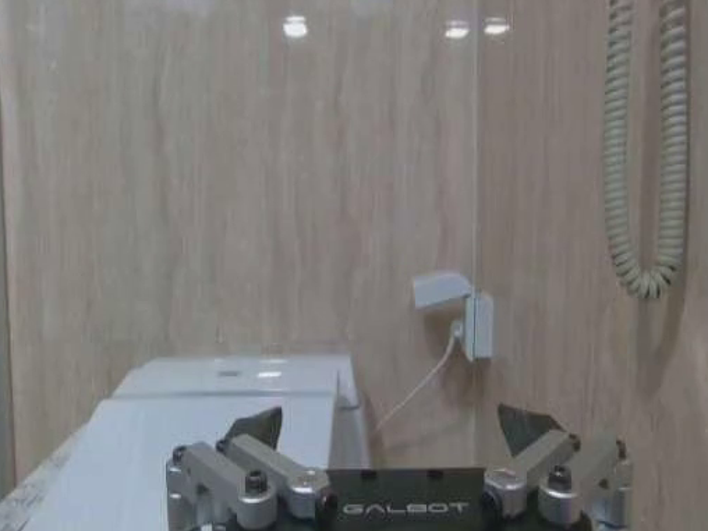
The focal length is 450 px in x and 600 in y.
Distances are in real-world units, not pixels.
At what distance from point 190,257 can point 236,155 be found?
19.9cm

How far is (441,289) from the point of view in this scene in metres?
0.883

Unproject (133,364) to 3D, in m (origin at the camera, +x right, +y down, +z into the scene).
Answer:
(-0.488, 0.167, 1.012)

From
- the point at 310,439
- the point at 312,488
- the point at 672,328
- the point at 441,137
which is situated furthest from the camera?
the point at 441,137

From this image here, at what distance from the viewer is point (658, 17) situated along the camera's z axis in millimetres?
335

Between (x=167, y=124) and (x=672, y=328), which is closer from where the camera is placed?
(x=672, y=328)

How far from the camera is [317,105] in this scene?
1.000m

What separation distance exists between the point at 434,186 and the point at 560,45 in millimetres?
456

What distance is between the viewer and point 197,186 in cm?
101.9

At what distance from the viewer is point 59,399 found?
1.008 meters

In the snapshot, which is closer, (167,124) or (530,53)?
(530,53)

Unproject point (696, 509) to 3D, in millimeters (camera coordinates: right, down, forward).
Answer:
(233, 124, 286)

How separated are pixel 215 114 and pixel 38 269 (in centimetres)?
47.1

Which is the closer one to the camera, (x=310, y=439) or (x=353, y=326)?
(x=310, y=439)

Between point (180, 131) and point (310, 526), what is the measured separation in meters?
1.008

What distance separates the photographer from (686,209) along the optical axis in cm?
30.4

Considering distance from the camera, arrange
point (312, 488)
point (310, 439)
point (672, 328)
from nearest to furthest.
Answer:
point (312, 488) → point (672, 328) → point (310, 439)

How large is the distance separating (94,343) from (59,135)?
0.352 meters

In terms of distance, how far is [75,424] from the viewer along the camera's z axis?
39.44 inches

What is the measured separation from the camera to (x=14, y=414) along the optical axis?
3.307ft

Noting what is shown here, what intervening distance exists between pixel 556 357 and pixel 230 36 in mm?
832

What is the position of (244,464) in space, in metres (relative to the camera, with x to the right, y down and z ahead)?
(-0.034, 0.048, 0.142)

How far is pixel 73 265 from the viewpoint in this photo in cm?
102.4
